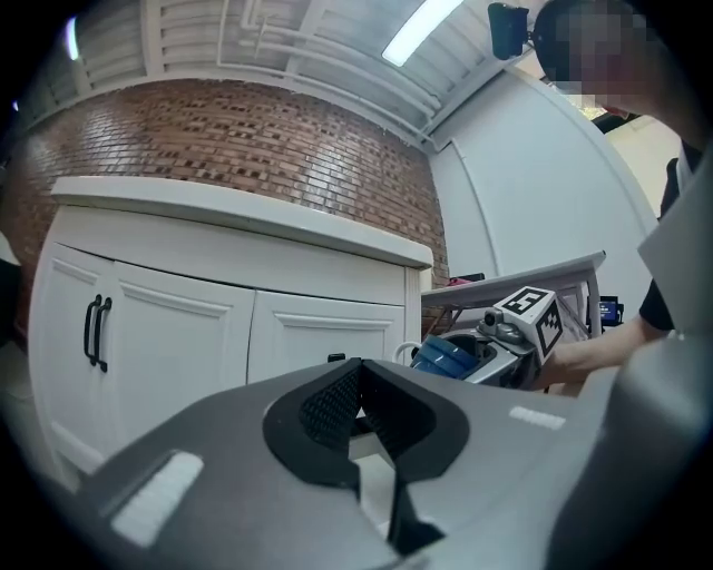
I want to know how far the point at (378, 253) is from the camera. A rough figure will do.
Roughly 32 cm.
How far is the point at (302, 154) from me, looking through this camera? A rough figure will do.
About 101 cm.
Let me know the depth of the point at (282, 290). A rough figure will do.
The depth is 25 cm.
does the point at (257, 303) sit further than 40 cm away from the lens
No.
